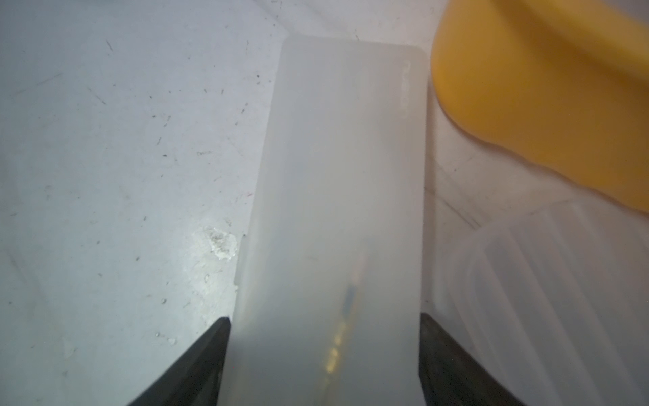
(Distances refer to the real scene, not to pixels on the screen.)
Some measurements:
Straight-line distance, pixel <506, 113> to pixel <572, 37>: 33 millimeters.
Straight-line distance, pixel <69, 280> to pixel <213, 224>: 72 millimeters.
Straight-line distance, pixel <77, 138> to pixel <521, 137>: 223 millimeters.
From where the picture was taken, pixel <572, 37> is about 61 millimeters away.
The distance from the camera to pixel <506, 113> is 93 millimeters.
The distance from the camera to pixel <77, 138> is 125 millimeters.
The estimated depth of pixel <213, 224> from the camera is 115 millimeters.
